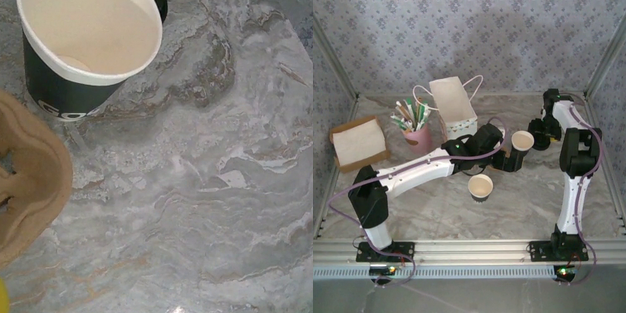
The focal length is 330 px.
Query: Gripper needs to face the dark-walled cup at (90, 41). What's the shift across and up/down?
Result: left 0.062 m; up 0.055 m
Query: How far ahead, along the approach direction, is the dark-walled cup at (90, 41) from the gripper fingers?
Result: 0.206 m
